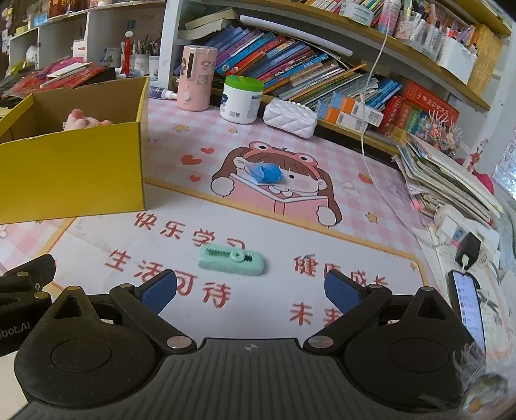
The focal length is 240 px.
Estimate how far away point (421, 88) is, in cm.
50.0
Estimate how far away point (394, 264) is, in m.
0.30
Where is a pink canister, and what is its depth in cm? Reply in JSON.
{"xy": [195, 78], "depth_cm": 48.0}
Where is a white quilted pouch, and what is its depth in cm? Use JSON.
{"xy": [290, 118], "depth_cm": 50.7}
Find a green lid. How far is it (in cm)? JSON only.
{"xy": [244, 83], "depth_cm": 46.2}
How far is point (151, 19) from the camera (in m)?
0.68
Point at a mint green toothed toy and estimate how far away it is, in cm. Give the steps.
Location: (231, 260)
Edges: (199, 255), (265, 264)
Span in the image = sqrt((265 - 199)**2 + (264 - 255)**2) = 67 px
True span ~ 6.8 cm
Depth = focal length * true span / span in the image = 240 * 6.8 / 67 = 24.4 cm
